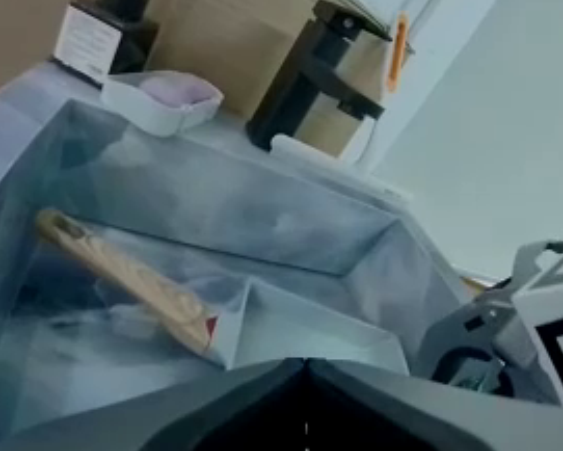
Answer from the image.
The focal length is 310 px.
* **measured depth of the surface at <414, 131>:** 591 mm
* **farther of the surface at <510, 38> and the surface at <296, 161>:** the surface at <510, 38>
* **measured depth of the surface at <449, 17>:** 383 mm
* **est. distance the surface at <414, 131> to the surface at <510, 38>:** 298 mm
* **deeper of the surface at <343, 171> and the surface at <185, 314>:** the surface at <343, 171>
